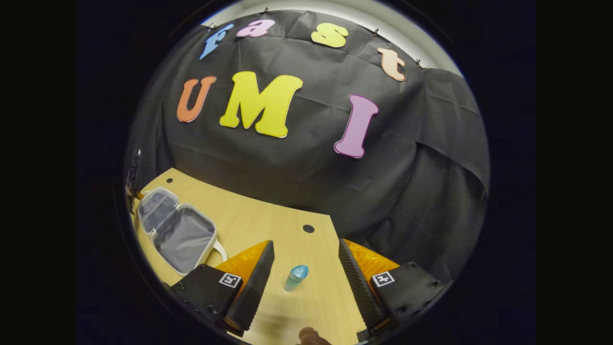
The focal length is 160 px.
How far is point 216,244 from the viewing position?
402mm

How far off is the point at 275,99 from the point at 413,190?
3.034 ft

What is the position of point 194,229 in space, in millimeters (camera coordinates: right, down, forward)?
(-363, 161, 419)

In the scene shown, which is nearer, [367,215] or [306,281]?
[306,281]

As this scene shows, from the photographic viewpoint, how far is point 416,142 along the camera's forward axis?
0.712m

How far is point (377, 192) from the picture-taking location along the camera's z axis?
0.841 m

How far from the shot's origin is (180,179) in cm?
67.9

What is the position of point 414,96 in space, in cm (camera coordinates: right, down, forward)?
(63.0, -58.5, 57.4)

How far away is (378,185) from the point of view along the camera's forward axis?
0.825m

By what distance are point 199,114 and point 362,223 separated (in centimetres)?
118.4

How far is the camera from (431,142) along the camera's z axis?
2.060 ft

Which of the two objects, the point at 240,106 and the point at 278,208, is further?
the point at 278,208

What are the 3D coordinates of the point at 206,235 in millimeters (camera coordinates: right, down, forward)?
(-310, 173, 416)

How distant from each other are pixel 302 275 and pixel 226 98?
2.689ft

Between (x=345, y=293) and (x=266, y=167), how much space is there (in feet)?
2.213

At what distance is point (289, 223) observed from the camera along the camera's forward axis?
0.716 metres

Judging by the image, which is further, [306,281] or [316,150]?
[316,150]

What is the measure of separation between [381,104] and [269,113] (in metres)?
0.532

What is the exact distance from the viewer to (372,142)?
69.7 cm

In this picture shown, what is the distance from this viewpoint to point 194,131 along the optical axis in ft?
2.020

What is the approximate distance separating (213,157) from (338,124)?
24.17 inches
